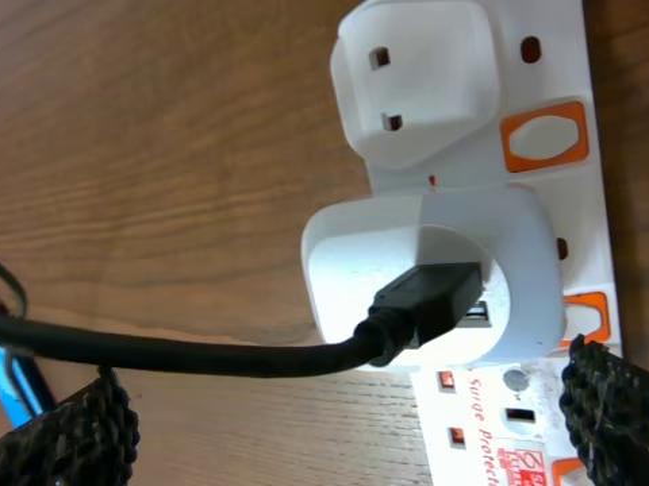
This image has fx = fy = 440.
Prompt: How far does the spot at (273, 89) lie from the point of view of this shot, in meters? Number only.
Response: 0.184

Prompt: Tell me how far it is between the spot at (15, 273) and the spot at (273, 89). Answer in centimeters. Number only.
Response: 27.1

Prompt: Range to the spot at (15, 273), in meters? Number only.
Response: 0.331

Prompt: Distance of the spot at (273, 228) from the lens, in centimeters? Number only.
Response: 20.3

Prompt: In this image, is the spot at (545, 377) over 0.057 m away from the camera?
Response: Yes

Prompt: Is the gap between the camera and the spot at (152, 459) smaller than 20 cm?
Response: No

